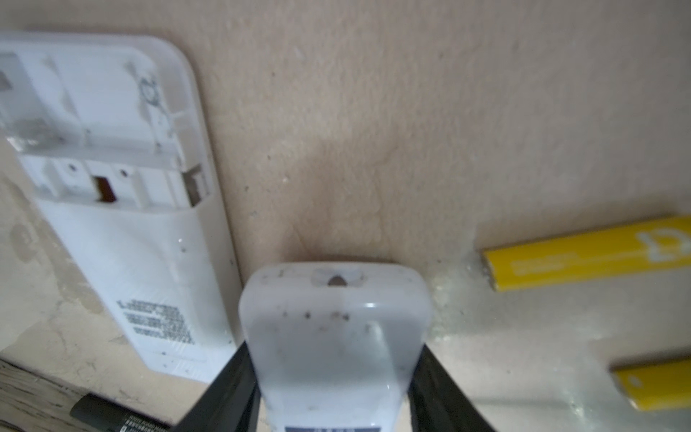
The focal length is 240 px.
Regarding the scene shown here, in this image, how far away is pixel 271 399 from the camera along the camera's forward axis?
82 mm

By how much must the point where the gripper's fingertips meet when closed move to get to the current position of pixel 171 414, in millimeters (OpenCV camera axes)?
(-124, 100, 95)

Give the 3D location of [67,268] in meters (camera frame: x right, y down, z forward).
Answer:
(-0.127, 0.027, 0.116)

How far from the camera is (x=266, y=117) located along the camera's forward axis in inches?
2.47

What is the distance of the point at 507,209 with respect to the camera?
0.063m

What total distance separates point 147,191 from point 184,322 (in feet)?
0.154

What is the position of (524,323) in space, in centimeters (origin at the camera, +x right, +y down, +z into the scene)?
(6.4, 3.5, 8.0)

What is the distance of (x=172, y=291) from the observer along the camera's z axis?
78 mm

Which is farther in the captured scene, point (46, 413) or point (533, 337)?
point (46, 413)

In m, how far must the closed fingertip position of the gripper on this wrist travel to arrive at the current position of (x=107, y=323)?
0.132

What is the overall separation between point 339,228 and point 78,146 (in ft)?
0.257

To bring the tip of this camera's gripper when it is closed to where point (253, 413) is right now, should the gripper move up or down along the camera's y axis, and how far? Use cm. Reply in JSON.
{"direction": "down", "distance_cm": 1.8}

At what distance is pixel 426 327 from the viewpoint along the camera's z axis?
6.6 centimetres

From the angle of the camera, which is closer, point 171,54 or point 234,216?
point 171,54

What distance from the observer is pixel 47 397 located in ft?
0.645

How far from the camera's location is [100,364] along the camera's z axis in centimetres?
16.8

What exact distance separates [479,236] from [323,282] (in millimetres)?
46

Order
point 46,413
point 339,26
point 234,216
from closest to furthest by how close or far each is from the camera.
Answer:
point 339,26, point 234,216, point 46,413

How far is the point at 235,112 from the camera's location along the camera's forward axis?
0.064 metres

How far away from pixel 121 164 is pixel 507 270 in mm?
103

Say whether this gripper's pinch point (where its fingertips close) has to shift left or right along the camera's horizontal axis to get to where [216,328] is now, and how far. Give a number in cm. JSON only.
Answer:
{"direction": "left", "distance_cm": 4.0}

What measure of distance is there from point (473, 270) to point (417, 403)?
0.153 feet

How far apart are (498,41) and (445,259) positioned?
2.06 inches

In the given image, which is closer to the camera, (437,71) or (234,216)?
(437,71)

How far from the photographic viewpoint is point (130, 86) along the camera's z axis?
60 mm

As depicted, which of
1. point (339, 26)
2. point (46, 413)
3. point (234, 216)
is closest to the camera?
point (339, 26)

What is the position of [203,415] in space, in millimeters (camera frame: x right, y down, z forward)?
(-32, 49, 61)
